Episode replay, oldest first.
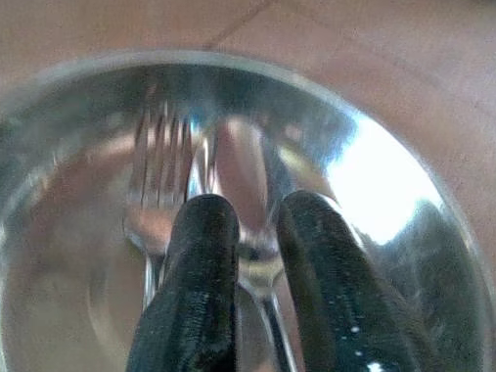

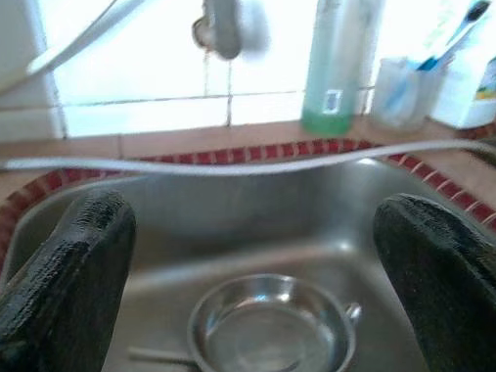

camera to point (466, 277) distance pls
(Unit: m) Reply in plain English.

It's 0.069 m away.

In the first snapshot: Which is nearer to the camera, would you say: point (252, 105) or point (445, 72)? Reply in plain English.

Point (252, 105) is in front.

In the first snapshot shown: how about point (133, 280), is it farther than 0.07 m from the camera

Yep.

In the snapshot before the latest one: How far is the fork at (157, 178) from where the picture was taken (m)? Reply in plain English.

It's roughly 0.143 m from the lens.

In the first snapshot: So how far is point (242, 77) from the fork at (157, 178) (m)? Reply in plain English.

Around 0.056 m.

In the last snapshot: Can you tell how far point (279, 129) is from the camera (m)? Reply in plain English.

Estimated at 0.501 m.

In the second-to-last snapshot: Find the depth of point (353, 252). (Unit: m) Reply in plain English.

I'd estimate 0.073 m.

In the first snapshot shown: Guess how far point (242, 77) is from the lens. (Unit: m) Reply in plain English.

Roughly 0.164 m.

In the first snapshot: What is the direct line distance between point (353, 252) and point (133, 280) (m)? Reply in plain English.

It's about 0.082 m.

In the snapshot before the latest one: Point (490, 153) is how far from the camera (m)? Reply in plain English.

0.215 m or so.

